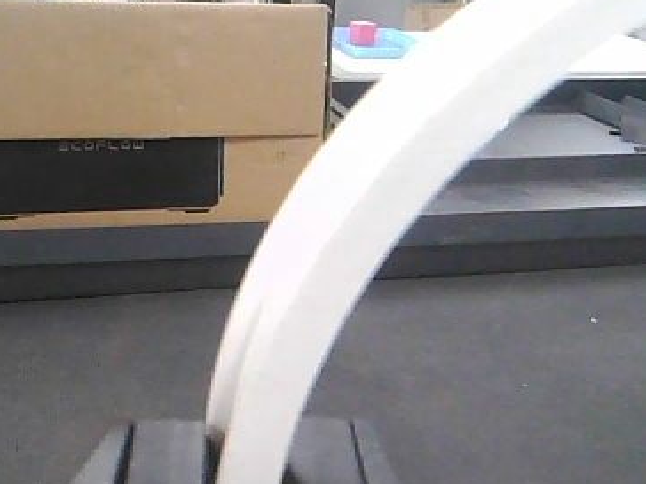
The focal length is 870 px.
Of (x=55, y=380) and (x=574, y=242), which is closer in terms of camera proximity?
(x=55, y=380)

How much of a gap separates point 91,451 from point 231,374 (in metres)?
0.61

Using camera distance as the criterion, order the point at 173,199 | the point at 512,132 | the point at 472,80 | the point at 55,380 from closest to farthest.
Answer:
the point at 472,80 → the point at 55,380 → the point at 173,199 → the point at 512,132

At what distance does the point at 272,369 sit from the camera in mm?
88

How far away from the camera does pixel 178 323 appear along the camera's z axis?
2.759ft

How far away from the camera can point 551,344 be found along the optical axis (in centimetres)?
89.2

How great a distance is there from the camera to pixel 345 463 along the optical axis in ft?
0.32

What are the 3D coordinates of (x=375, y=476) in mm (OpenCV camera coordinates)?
(6, 25, 96)

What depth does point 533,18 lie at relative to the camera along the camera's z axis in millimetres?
84

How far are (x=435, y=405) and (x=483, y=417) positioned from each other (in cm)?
4.0

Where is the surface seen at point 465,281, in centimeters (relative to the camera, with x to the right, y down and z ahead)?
(15.9, 4.4, 100.6)

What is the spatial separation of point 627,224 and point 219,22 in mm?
537

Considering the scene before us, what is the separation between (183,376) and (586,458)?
0.33 m

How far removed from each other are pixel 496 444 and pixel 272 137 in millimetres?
387

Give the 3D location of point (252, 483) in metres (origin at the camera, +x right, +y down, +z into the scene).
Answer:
(-0.007, 0.025, 0.089)

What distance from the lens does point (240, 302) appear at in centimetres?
9.5

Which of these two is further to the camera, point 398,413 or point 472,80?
point 398,413

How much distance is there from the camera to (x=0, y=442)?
655mm

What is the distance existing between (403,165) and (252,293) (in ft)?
0.07

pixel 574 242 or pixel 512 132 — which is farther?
pixel 512 132

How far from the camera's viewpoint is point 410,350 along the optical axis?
847 mm

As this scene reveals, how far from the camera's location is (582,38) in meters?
0.08

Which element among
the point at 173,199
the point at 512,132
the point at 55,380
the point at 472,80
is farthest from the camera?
the point at 512,132
